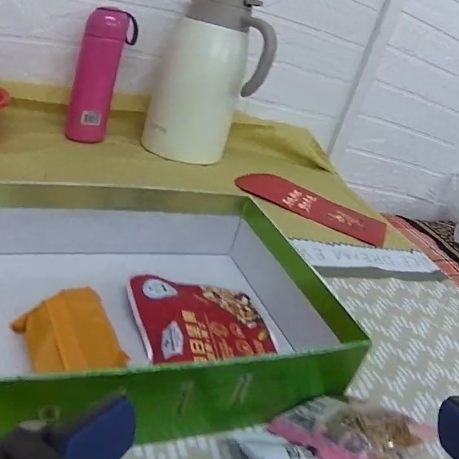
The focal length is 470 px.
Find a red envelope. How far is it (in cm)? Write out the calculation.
Position in the image: (311, 209)
Opposite edges: (242, 175), (385, 237)
Apparent size = sqrt((385 - 242)^2 + (237 - 175)^2) = 156 px
True size ≈ 22.5 cm
Depth = focal length * true size / apparent size = 470 * 22.5 / 156 = 67.8 cm
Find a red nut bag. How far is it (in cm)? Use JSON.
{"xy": [203, 327], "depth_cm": 33.5}
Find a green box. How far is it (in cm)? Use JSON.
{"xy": [183, 398], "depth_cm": 24.7}
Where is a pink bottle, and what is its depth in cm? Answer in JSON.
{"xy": [98, 72], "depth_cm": 56.7}
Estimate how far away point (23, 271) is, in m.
0.342
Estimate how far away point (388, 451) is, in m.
0.277
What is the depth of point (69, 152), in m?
0.570
